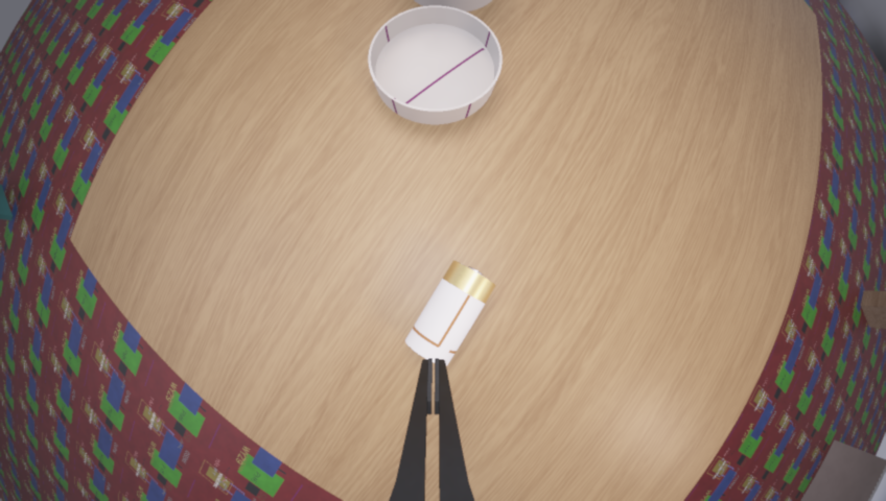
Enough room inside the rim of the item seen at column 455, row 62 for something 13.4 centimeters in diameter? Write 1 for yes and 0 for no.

0

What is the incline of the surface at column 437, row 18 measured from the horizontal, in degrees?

87

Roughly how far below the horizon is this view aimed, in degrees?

87

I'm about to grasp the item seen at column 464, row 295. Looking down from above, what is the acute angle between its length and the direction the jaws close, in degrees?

60

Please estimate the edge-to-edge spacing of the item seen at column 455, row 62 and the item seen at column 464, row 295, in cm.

8.1

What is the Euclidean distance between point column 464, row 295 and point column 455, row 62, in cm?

14.4

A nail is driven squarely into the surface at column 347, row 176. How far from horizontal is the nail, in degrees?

90

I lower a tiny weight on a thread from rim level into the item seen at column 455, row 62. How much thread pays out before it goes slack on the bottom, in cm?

1.7

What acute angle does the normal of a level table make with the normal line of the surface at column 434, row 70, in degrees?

0

